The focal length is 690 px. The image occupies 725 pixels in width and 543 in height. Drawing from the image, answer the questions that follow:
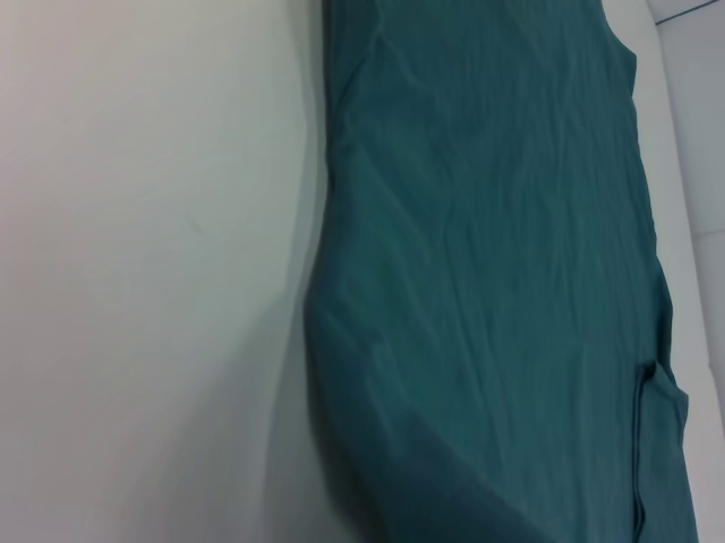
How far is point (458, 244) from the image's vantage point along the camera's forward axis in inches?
12.01

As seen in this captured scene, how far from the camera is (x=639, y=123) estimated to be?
2.525 ft

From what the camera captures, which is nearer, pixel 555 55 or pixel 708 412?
pixel 555 55

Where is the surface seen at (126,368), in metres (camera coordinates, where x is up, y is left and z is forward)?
(-0.021, 0.051, 0.155)

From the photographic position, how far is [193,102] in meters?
0.191

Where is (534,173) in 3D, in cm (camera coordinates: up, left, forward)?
(6.2, -10.8, 41.9)

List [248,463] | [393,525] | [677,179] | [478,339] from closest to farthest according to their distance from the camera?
[248,463]
[393,525]
[478,339]
[677,179]

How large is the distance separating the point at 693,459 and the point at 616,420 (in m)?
0.239

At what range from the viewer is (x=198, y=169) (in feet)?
0.614

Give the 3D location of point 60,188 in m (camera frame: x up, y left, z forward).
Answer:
(0.019, 0.064, 0.151)

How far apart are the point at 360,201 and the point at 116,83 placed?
95mm

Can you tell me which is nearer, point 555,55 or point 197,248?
point 197,248

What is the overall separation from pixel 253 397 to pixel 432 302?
104 millimetres

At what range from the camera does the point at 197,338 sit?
17.4 cm

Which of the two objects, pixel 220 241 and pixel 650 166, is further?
pixel 650 166

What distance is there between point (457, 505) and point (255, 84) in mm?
146

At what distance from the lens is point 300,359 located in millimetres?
205

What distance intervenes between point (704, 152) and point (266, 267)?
36.36 inches

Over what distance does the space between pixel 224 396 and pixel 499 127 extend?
0.862 ft

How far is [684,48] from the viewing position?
1.032 m

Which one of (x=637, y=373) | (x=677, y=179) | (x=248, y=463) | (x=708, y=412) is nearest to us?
(x=248, y=463)

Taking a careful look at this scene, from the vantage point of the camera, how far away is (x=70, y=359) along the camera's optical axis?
0.474ft

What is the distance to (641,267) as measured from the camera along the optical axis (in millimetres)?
606
